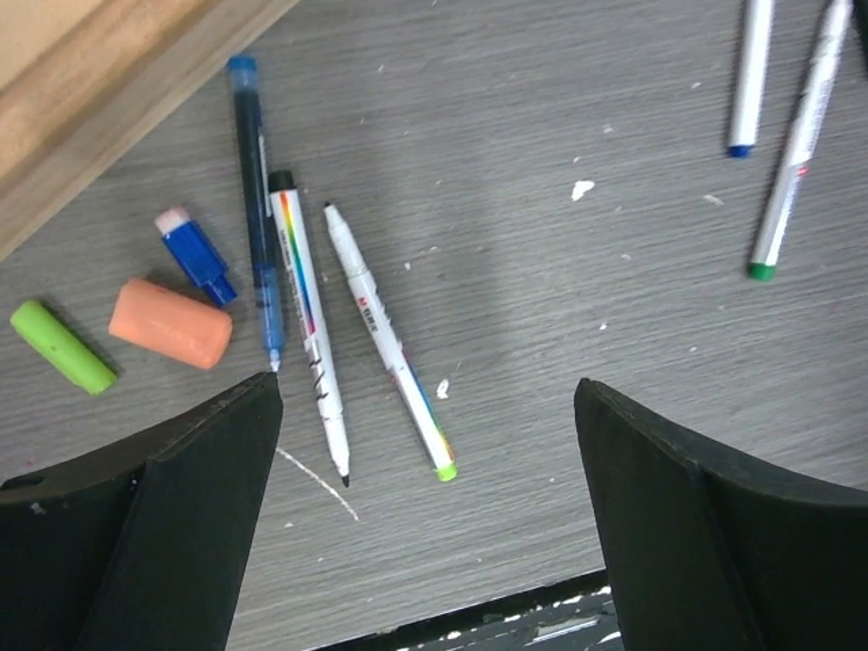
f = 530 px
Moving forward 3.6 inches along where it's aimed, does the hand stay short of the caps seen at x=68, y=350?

No.

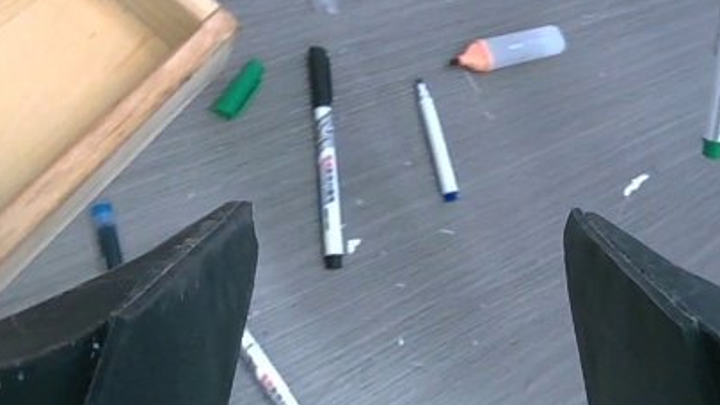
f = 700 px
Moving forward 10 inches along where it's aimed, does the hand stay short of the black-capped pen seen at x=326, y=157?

No.

